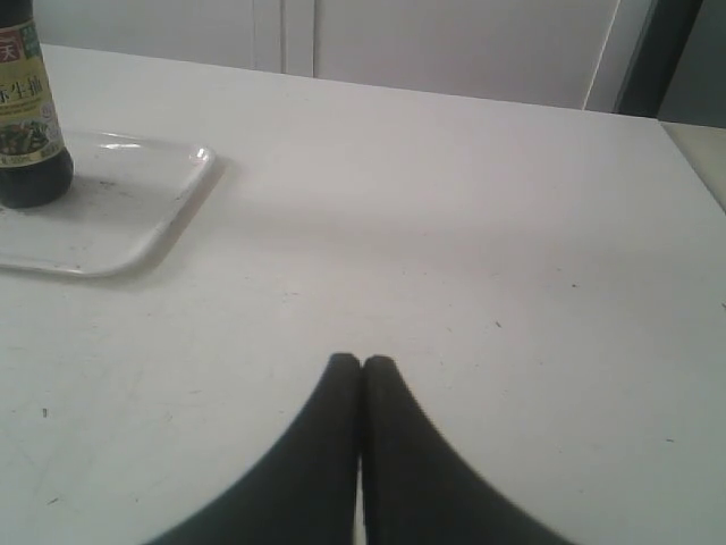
- deeper object, the spot at pixel (26,348) vs the spot at pixel (594,177): the spot at pixel (594,177)
- est. distance the spot at pixel (405,464) to the spot at pixel (594,177): 52.2 centimetres
- the spot at pixel (65,40) camera range: 116.5 centimetres
- measured depth of the spot at pixel (114,285): 36.5 centimetres
